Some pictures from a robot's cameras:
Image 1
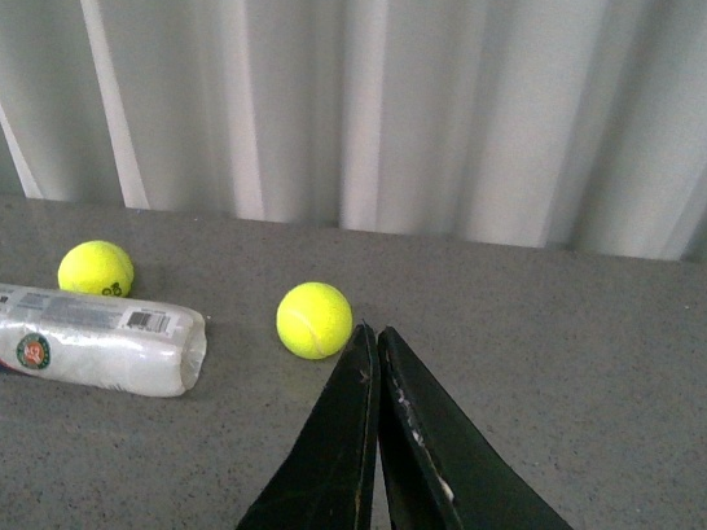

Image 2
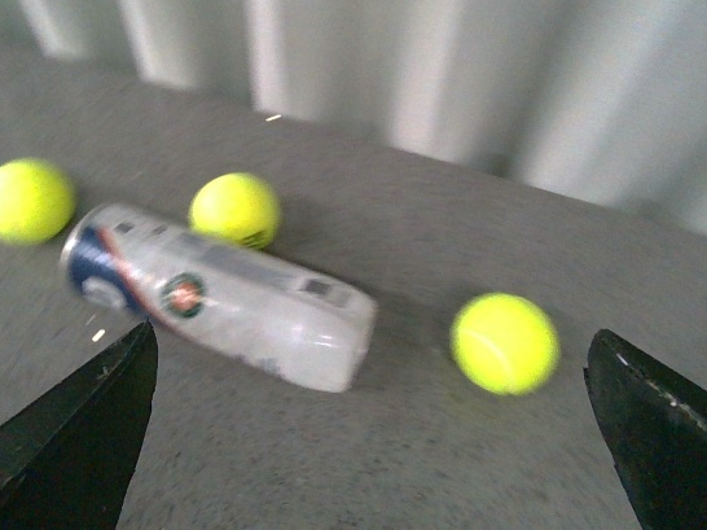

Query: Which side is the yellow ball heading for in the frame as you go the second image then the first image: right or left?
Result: Left.
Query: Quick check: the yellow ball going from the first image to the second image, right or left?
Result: Right.
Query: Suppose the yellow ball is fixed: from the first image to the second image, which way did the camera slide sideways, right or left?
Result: Left.
